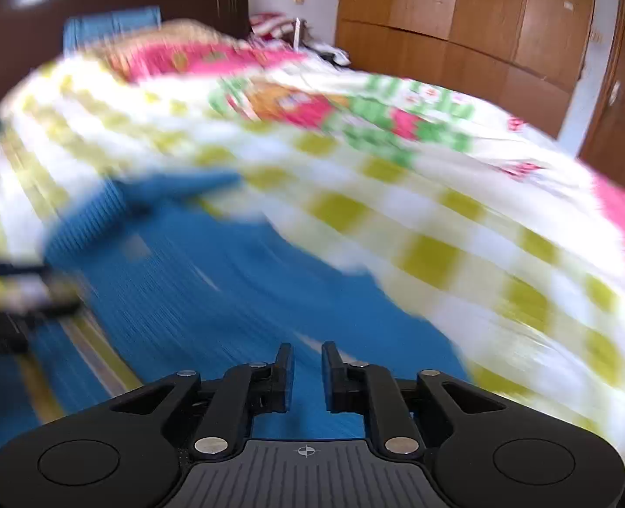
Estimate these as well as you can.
Question: Can you estimate how far the spot at (477, 357) is from the spot at (296, 358) (cm)? Use a full sentence.
Answer: From the spot at (296, 358) to the spot at (477, 357) it is 14.3 centimetres.

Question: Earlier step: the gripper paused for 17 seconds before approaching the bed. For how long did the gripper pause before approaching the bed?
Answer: The gripper paused for 17 seconds.

Question: Compute the depth of the blue sweater @ (228, 284) in camera coordinates. (Unit: cm) Use a full sentence.
Answer: The scene depth at the blue sweater @ (228, 284) is 25.7 centimetres.

Question: Judging by depth only, is the spot at (296, 358) nearer to the viewer than the spot at (263, 220)?
Answer: yes

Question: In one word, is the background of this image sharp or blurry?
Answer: Blurry.

Question: Kindly provide the distance between the spot at (134, 344) and the blue sweater @ (228, 284). (Unit: cm) Use a full sentence.
Answer: The vector from the spot at (134, 344) to the blue sweater @ (228, 284) has a length of 9.0 centimetres.

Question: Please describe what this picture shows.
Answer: A black gripper is positioned in front of a blue garment lying on a bed with green-and-white checked and colorful printed bedding, with wooden cabinet doors in the background.

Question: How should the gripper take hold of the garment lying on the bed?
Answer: Pinch a fold gently.

